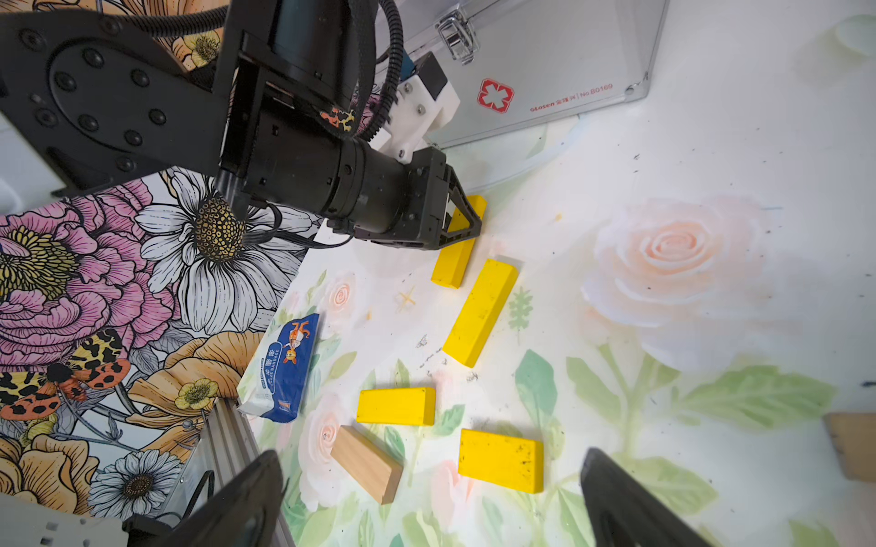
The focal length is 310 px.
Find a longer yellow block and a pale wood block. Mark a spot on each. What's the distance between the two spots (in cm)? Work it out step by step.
Longer yellow block: pixel (481, 317), depth ≈ 27.2 cm
Pale wood block: pixel (367, 461), depth ≈ 29.3 cm
Offset across the image ≈ 16.7 cm
Depth offset = 29.3 − 27.2 = 2.1 cm
Total distance = √(offset across the image² + depth offset²) = √(16.7² + 2.1²) = 16.8 cm
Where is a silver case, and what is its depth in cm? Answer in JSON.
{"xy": [545, 61], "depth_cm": 26.8}
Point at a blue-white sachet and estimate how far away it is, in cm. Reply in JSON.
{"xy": [285, 370], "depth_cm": 42.5}
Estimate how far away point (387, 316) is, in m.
0.364
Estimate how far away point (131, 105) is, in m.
0.136
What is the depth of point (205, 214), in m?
0.532
